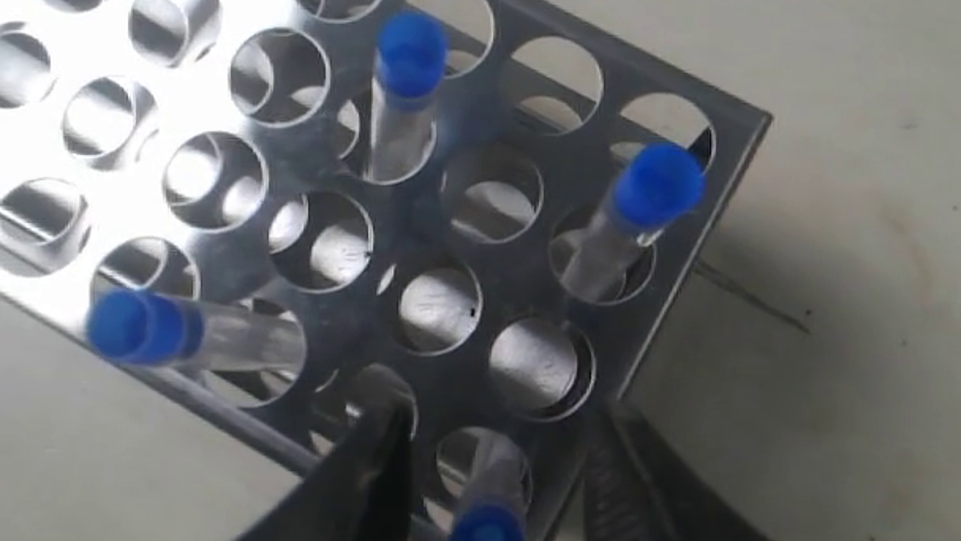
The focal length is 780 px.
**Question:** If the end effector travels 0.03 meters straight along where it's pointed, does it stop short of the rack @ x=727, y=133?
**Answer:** Yes

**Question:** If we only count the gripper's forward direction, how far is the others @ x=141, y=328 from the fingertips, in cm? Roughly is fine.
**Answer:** Around 1 centimeter to go.

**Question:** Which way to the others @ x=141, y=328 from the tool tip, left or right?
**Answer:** I'm going with left.

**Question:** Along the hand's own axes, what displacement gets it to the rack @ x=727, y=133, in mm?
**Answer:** You'd move 47 millimeters right, 38 millimeters up and 56 millimeters forward.

